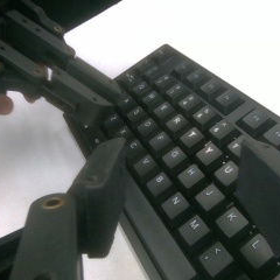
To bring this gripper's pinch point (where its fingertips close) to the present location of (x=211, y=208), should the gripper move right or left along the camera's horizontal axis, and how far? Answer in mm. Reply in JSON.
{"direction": "right", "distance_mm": 24}

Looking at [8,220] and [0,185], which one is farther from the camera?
[0,185]

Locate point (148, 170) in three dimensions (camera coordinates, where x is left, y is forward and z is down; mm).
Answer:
(-6, 175, 21)

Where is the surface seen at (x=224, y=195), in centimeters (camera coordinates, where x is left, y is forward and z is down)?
(-5.1, 15.0, 3.4)

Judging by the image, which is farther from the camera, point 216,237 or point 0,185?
point 0,185

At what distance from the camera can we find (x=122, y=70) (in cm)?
29.0

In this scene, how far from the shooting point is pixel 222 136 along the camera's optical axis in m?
0.168

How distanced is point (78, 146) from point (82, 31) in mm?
229

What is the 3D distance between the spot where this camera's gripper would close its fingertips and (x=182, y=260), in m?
0.063

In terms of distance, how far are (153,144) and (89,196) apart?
118 millimetres

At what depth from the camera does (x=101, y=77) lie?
0.605 ft

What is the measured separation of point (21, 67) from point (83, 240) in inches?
4.84

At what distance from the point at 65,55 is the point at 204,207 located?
14.0 centimetres

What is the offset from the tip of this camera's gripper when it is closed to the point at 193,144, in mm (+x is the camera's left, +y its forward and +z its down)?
(-19, 62, -4)

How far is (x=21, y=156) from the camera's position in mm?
257

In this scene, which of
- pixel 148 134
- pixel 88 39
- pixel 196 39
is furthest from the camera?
pixel 88 39

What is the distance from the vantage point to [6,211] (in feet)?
0.730

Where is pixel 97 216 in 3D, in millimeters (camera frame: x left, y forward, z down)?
(12, 73, 22)

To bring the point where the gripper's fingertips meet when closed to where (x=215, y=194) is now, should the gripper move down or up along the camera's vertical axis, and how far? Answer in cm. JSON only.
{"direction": "down", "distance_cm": 2.6}

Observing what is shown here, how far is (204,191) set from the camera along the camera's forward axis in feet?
0.495

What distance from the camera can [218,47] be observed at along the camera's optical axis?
260 mm

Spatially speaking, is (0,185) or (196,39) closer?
(0,185)

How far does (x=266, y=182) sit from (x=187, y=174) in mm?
84

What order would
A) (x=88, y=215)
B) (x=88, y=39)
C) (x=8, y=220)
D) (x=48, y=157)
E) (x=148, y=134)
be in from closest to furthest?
(x=88, y=215) < (x=148, y=134) < (x=8, y=220) < (x=48, y=157) < (x=88, y=39)

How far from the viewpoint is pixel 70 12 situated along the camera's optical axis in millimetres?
418

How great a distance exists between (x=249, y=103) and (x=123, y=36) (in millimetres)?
213

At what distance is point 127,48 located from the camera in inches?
12.33
